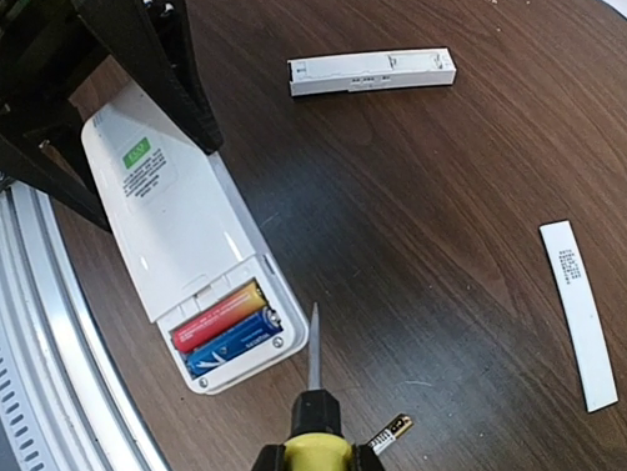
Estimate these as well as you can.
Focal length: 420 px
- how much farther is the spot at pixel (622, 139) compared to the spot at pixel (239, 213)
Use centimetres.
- 18.7 cm
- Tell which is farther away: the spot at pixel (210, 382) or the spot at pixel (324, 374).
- The spot at pixel (324, 374)
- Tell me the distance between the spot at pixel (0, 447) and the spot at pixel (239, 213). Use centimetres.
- 32.5 cm
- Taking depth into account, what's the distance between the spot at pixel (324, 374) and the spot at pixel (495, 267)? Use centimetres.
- 14.9 cm
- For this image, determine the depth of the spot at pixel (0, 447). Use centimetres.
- 26.1 cm
